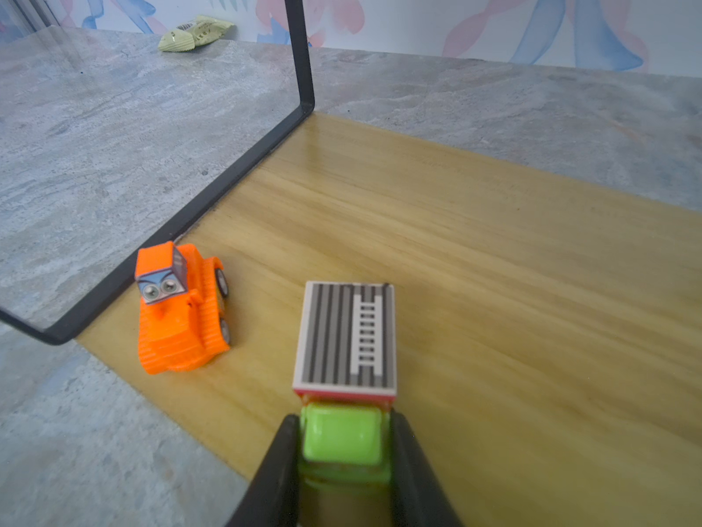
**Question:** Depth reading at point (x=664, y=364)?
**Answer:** 113 millimetres

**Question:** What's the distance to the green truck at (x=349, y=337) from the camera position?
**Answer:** 79 millimetres

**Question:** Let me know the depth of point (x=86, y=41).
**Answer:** 371 millimetres

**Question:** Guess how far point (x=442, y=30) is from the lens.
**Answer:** 320 millimetres

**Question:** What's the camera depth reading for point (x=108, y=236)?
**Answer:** 173 millimetres

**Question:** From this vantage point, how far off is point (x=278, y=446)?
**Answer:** 75 millimetres

